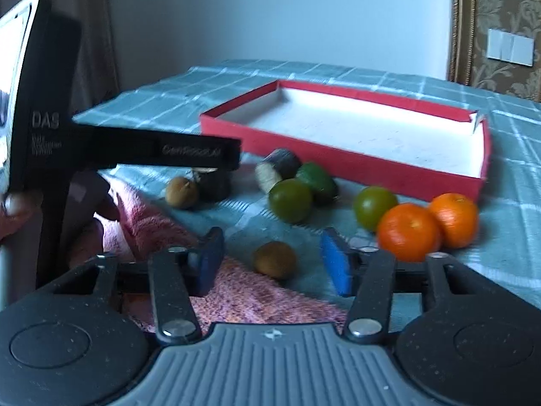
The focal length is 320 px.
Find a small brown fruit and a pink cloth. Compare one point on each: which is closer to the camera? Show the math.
Small brown fruit: at (276, 260), depth ≈ 18.9 cm
Pink cloth: at (242, 296), depth ≈ 16.5 cm
Depths: 16.5 < 18.9
Closer: pink cloth
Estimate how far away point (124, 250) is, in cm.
20.4
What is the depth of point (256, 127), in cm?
41.2
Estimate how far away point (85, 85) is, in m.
1.04
